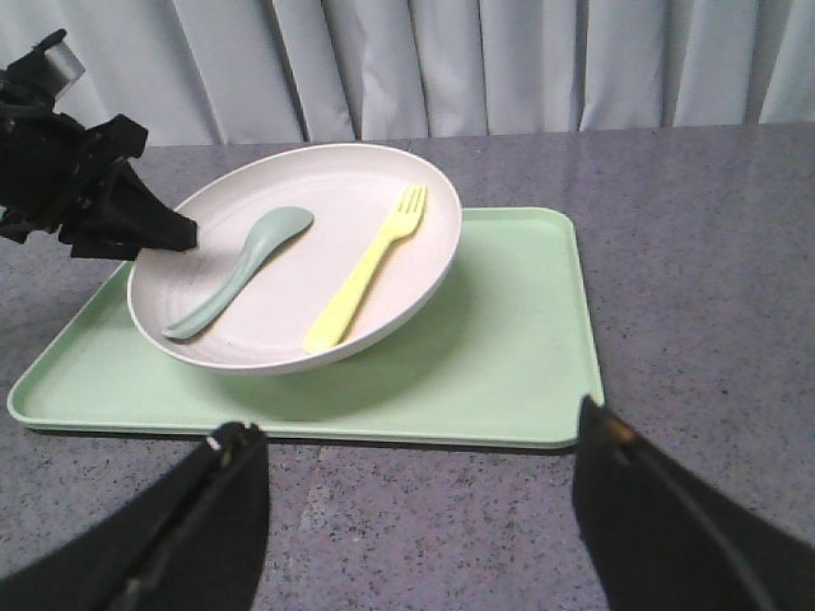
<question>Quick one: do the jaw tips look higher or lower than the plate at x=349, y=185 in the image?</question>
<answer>Lower.</answer>
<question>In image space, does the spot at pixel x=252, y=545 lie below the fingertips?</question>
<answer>Yep.</answer>
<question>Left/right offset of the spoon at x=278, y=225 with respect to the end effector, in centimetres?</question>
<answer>10.1 centimetres to the left.</answer>
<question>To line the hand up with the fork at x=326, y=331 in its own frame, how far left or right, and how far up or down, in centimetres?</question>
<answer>5.4 centimetres to the left, then 9.3 centimetres down.</answer>
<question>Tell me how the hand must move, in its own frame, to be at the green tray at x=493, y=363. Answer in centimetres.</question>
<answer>5.4 centimetres to the right, then 11.7 centimetres down, then 26.9 centimetres forward.</answer>
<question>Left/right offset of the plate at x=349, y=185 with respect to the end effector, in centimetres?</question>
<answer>4.9 centimetres to the left.</answer>
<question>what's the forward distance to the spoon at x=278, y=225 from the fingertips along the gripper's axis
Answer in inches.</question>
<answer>Roughly 14.4 inches.</answer>
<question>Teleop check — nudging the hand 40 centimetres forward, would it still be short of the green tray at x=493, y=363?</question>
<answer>Nope.</answer>
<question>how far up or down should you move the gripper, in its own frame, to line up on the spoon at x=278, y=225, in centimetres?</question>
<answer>5.0 centimetres down.</answer>
